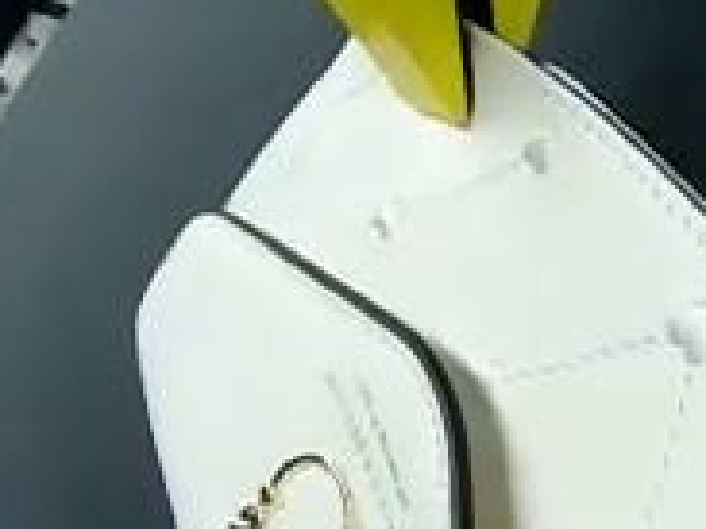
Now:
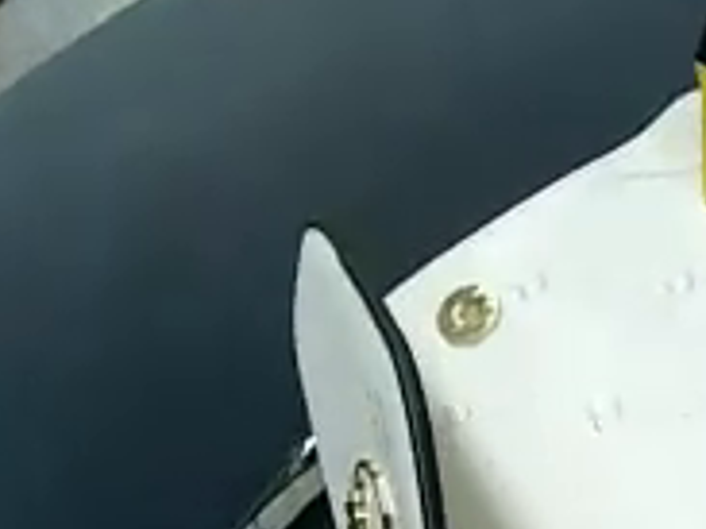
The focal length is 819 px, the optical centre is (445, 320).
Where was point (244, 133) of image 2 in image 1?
[92, 213]
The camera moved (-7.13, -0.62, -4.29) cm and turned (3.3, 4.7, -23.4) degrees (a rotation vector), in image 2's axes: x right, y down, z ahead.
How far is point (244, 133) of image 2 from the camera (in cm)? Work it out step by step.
In image 1: (92, 213)
Lens distortion: too large to triangulate
Depth ≈ 41.8 cm
